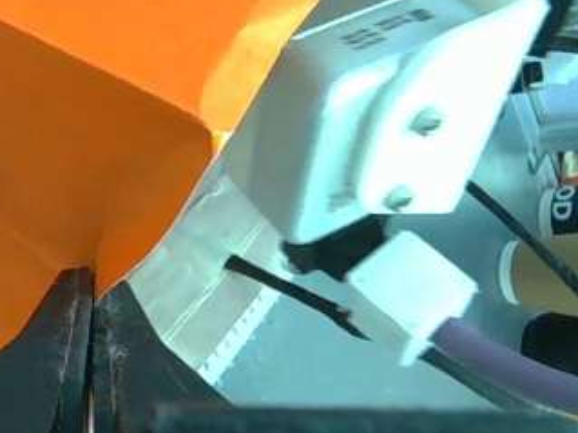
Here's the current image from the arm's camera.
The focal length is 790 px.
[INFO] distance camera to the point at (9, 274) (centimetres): 15
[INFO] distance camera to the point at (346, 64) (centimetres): 13
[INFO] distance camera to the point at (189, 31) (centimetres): 11
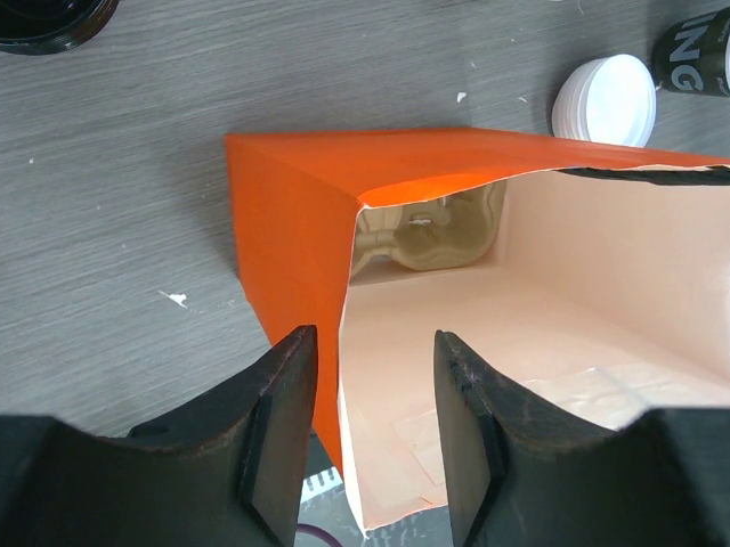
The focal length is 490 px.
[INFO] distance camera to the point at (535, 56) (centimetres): 43
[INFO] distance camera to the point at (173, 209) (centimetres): 36
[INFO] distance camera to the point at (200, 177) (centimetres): 36
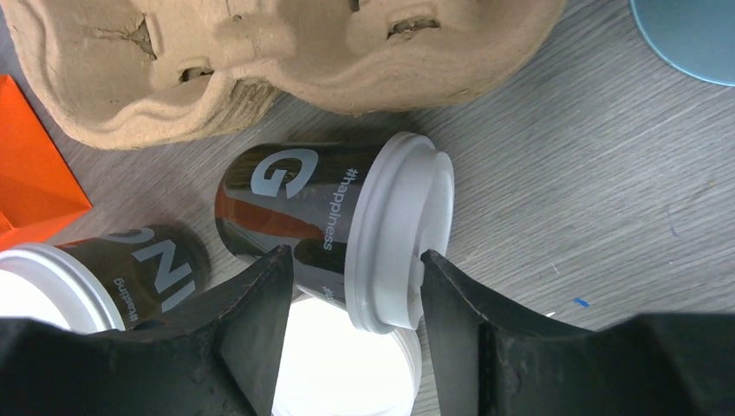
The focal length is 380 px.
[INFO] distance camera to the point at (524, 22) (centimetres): 10
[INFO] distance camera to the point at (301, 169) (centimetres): 16
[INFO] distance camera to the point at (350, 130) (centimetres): 21
